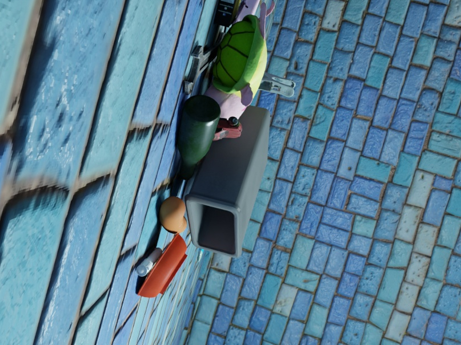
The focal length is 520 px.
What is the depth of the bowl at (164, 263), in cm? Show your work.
Opposite edges: (183, 238), (146, 297)
Actual span across the line of sight ~ 11.7 cm
Span in pixels = sqrt((183 - 146)**2 + (297 - 238)**2) = 70 px
Distance = focal length * actual span / span in pixels = 520 * 11.7 / 70 = 86.9 cm
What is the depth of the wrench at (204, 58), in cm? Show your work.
Opposite edges: (221, 29), (183, 89)
Actual span across the line of sight ~ 11.6 cm
Span in pixels = sqrt((221 - 183)**2 + (89 - 29)**2) = 71 px
Distance = focal length * actual span / span in pixels = 520 * 11.6 / 71 = 85.0 cm
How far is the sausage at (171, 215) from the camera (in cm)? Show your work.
Opposite edges: (173, 196), (173, 233)
Actual span across the line of sight ~ 6.2 cm
Span in pixels = 233 - 196 = 37 px
Distance = focal length * actual span / span in pixels = 520 * 6.2 / 37 = 87.1 cm
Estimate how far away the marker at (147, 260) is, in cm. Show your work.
Opposite edges: (161, 248), (137, 275)
Actual span across the line of sight ~ 5.8 cm
Span in pixels = sqrt((161 - 137)**2 + (275 - 248)**2) = 36 px
Distance = focal length * actual span / span in pixels = 520 * 5.8 / 36 = 83.8 cm
